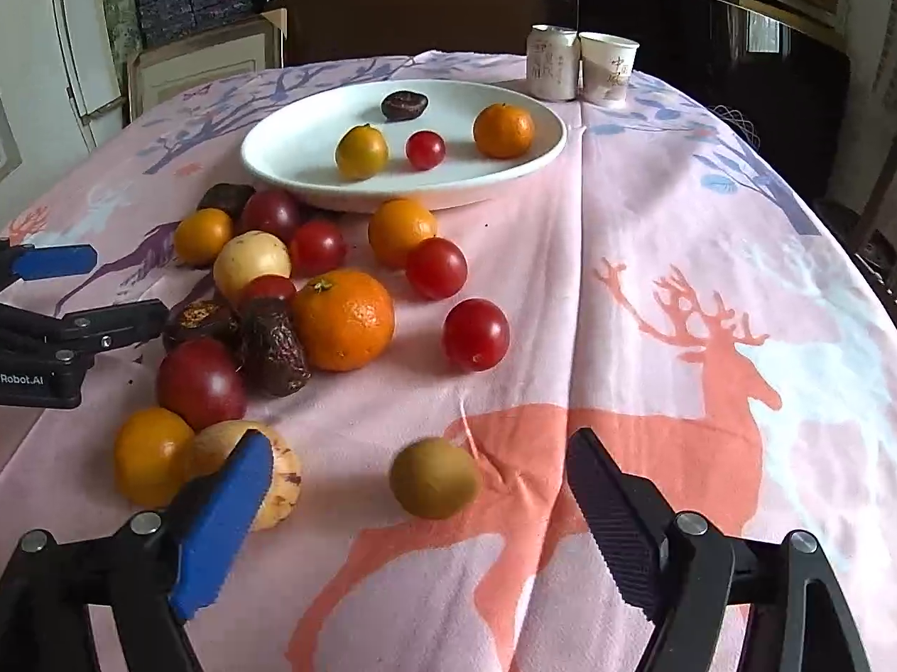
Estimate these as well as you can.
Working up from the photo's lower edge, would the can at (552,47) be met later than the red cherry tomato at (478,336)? yes
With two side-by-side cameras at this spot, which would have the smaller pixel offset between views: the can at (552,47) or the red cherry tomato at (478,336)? the can
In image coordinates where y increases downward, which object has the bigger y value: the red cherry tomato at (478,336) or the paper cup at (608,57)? the red cherry tomato
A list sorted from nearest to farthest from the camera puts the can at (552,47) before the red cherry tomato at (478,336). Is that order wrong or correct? wrong
